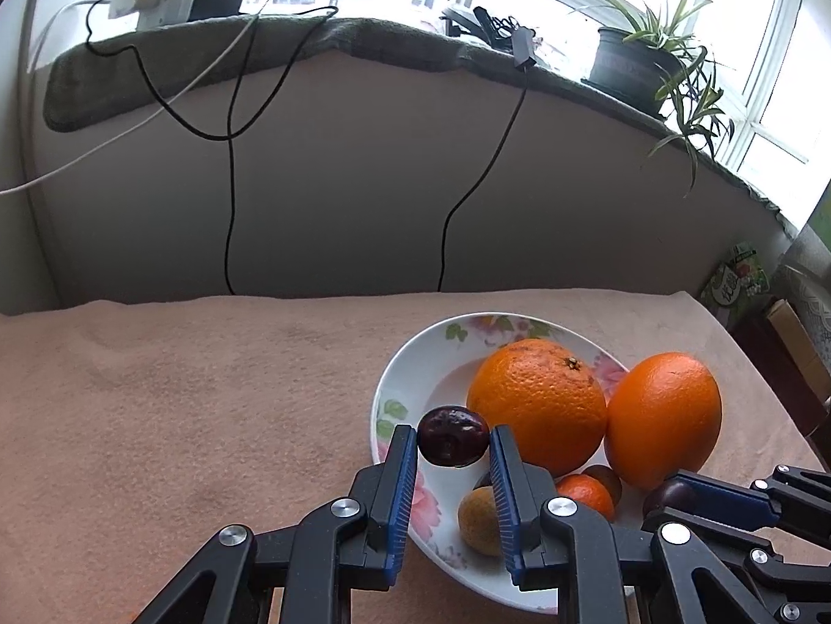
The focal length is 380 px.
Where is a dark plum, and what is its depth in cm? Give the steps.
Pixel: (453, 436)
Edge pixels: (417, 436), (489, 436)
Size in the image = 489 - 417 = 72 px
True size ≈ 2.4 cm
Depth = focal length × true size / size in the image = 380 × 2.4 / 72 = 12.7 cm
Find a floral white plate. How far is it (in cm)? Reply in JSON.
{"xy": [400, 380], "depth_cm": 18.7}
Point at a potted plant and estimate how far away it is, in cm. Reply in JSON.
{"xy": [638, 65], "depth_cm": 37.4}
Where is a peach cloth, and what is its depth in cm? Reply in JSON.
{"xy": [186, 423], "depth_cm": 15.8}
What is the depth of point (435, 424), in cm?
11.8
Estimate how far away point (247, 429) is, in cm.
16.9
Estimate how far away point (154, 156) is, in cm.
23.2
